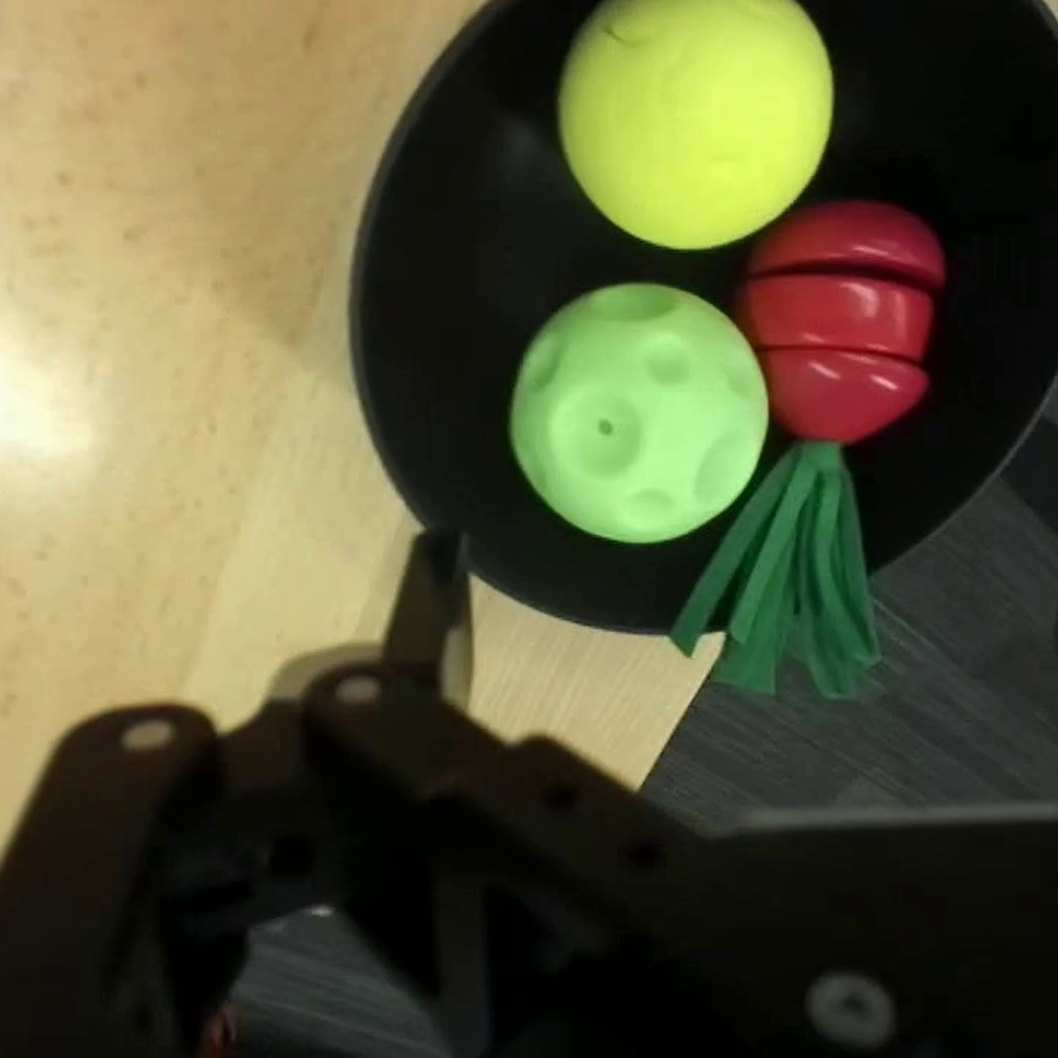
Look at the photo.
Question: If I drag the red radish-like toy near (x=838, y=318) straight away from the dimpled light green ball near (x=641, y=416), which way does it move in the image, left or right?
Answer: Right

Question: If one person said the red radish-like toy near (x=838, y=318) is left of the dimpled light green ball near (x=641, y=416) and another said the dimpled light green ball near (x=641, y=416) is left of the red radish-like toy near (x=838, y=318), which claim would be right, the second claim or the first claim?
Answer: The second claim

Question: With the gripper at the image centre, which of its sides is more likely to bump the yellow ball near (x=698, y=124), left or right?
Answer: Right

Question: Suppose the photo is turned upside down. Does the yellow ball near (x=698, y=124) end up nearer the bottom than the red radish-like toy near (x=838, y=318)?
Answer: Yes

